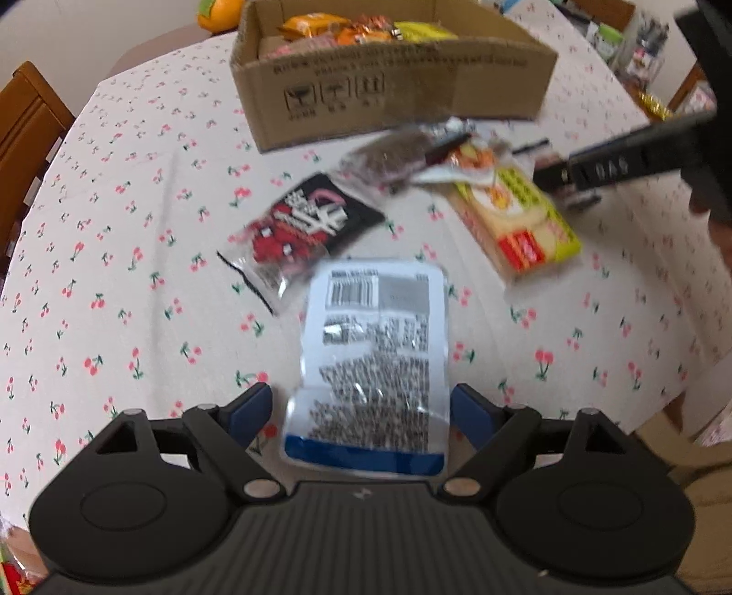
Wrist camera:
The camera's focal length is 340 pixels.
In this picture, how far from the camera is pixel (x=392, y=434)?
5.8 inches.
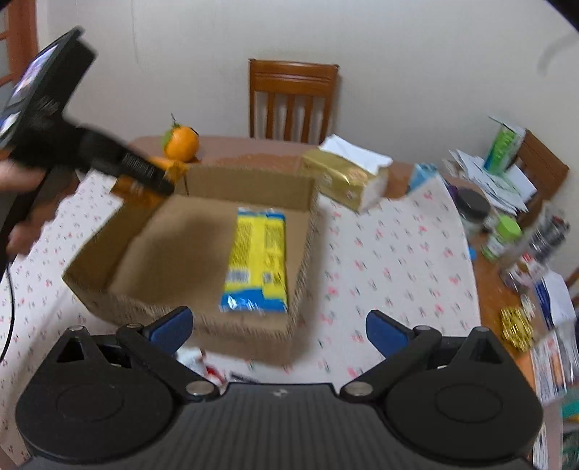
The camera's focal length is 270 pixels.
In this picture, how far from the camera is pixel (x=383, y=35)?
31.6 inches.
